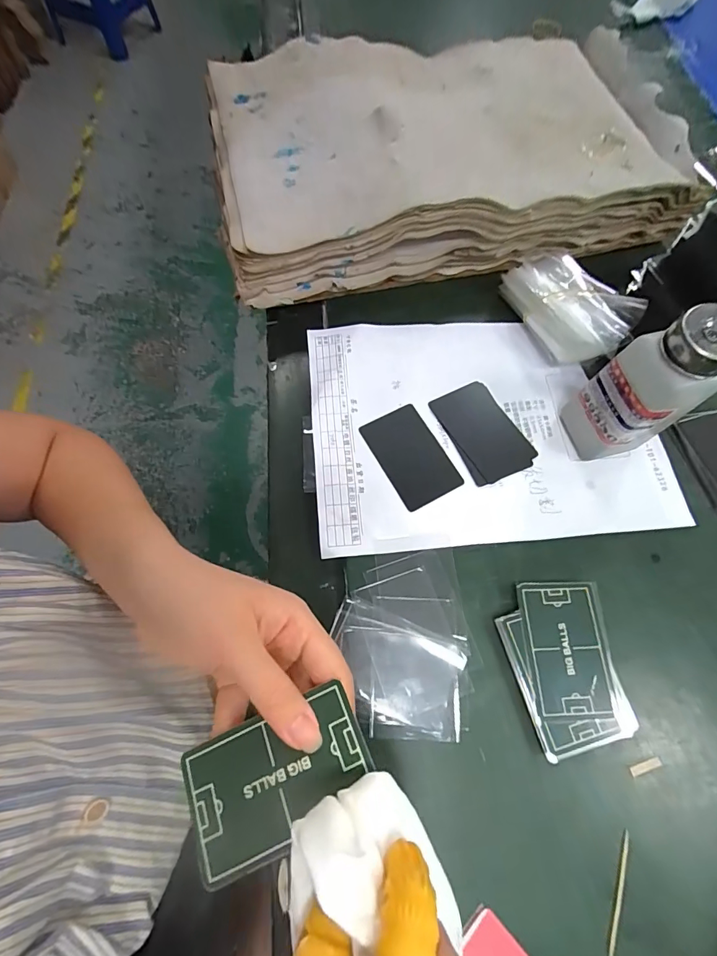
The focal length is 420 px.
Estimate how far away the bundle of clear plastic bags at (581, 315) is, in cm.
38.5
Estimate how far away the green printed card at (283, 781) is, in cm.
19.0
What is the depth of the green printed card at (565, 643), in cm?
28.5
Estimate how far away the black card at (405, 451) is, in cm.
34.1
